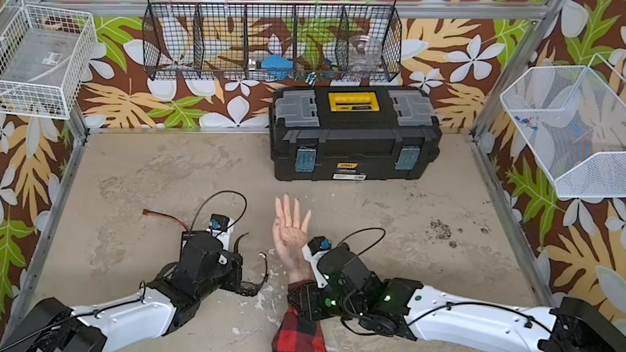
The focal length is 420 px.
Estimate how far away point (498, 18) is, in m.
0.996
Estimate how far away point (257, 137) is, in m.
1.226
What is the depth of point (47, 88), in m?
0.773
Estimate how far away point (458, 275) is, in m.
0.949
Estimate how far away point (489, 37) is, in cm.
103.2
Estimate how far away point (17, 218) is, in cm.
95.1
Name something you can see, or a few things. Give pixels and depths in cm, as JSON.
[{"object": "black deli toolbox", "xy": [319, 132], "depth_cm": 98.6}, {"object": "black wire basket", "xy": [222, 36], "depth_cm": 99.6}]
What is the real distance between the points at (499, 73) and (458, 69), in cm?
11.2
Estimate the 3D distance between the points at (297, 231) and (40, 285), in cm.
59.2
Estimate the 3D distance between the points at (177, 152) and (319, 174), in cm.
41.0
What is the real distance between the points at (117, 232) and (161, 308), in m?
0.456
